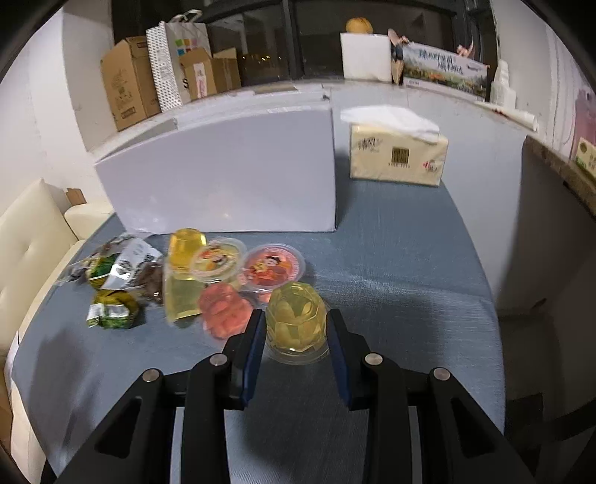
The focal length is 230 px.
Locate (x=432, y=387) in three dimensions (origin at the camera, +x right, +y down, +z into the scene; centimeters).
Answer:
(4.8, 4.5, 5.9)

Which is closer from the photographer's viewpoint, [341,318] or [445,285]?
[341,318]

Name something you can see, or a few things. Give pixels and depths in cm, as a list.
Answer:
- red jelly cup [223, 309]: 14.5 cm
- upturned yellow jelly cup [295, 309]: 11.1 cm
- tissue pack [398, 156]: 25.6 cm
- white box [223, 174]: 18.8 cm

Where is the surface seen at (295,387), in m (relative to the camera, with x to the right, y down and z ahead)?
(0.001, 0.080, 0.126)

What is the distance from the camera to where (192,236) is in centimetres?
19.1

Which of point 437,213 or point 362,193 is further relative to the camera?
point 362,193

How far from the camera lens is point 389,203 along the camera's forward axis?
25.0cm

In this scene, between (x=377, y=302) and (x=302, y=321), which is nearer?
(x=302, y=321)

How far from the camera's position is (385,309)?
15.7cm

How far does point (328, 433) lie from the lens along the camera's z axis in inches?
4.03

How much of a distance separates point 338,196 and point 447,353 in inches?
8.28

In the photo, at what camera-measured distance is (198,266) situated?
0.166 m

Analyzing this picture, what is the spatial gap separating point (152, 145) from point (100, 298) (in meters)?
0.151

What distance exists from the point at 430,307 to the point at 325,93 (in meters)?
0.319

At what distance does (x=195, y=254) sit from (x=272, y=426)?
0.141 meters

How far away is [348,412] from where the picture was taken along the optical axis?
110 mm

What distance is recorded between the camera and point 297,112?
14.2cm

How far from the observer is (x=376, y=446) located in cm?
4.0
